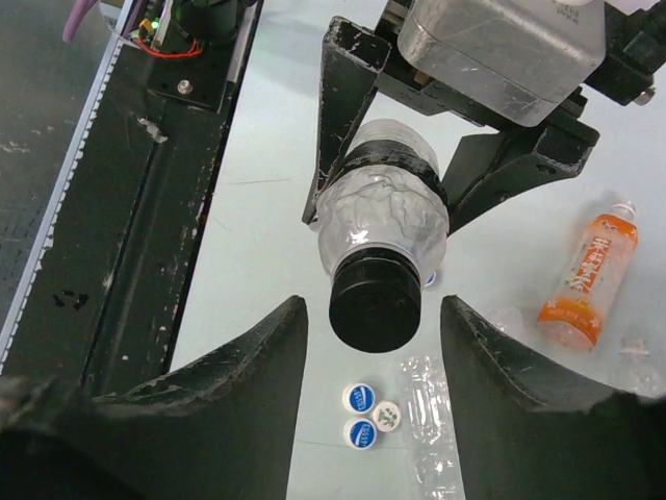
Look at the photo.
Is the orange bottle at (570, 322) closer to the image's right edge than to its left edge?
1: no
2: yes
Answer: 2
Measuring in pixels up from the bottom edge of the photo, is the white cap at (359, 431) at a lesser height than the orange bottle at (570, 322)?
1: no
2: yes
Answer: 2
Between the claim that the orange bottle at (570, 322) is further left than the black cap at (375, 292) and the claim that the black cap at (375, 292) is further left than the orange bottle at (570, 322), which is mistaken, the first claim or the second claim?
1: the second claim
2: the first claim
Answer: 2
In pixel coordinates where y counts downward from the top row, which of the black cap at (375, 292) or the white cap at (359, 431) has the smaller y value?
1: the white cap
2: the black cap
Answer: 2
